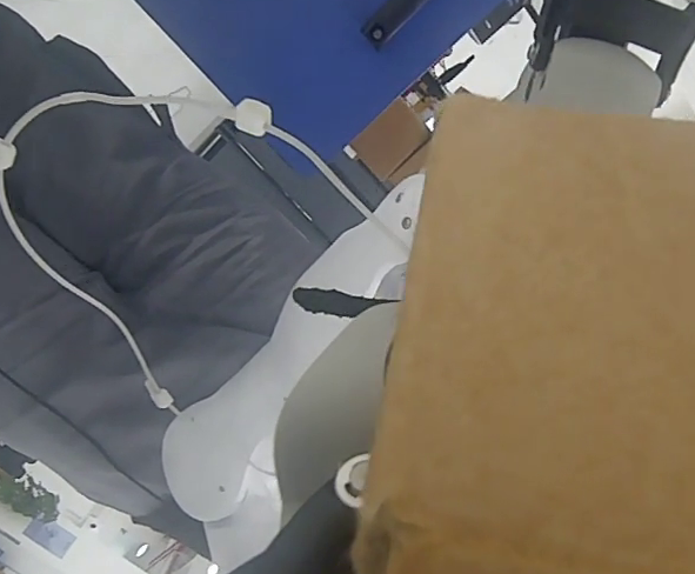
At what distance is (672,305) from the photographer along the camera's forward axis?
0.066m

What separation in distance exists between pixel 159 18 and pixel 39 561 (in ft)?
20.083

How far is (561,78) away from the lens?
17.9 centimetres

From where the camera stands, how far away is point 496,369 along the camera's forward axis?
2.47 inches

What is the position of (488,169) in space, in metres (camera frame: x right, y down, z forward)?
(0.021, -0.018, 0.085)

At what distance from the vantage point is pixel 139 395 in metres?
0.625

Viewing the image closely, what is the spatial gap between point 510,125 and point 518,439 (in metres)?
0.055

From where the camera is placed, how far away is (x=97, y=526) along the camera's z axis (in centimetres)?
558.9

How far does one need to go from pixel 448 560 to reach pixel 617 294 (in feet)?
0.131

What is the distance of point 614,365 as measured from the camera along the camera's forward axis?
0.202 ft

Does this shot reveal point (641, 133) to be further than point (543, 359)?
Yes

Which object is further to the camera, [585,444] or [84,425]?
[84,425]

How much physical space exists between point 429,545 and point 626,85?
0.176 meters

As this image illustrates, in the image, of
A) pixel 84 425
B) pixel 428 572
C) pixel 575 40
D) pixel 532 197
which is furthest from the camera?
pixel 84 425

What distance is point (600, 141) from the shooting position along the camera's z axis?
8.6 cm

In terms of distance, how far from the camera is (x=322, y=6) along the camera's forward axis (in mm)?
497

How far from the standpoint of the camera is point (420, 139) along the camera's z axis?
2.321 ft

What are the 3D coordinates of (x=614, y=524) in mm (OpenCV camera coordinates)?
(26, 23, 49)

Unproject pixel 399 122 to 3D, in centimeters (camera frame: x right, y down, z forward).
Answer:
(6.3, -19.4, 69.5)

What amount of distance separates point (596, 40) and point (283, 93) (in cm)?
39.4

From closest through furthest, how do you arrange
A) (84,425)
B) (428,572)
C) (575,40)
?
(428,572)
(575,40)
(84,425)

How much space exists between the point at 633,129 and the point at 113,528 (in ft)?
21.306

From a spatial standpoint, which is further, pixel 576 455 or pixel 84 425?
pixel 84 425
